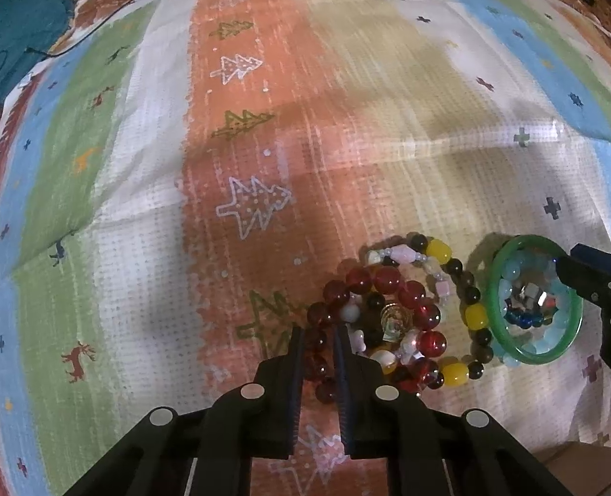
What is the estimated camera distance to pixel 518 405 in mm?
117

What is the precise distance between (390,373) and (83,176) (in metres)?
0.252

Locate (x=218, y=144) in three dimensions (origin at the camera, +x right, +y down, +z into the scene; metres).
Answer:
(-0.055, -0.066, 0.175)

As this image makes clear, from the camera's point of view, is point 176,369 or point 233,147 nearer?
point 176,369

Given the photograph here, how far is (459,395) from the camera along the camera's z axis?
124 mm

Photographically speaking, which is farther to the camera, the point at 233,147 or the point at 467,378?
the point at 233,147

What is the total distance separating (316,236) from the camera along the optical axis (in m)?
0.156

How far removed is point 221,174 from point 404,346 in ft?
0.448

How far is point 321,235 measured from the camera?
0.511ft

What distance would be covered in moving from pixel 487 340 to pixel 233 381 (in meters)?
0.132

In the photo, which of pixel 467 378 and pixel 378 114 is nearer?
pixel 467 378

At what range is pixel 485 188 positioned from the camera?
15.6 centimetres

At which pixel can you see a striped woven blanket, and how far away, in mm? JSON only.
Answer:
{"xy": [264, 164], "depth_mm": 167}

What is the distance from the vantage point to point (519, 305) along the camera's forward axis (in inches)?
5.25

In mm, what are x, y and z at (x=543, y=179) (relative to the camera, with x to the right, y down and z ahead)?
(164, -51, 153)

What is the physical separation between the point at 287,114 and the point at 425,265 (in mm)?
126

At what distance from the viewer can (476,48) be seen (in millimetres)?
199

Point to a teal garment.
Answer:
(1, 73)

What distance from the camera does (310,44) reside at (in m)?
0.206

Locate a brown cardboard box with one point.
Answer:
(601, 481)

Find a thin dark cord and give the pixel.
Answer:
(130,1)
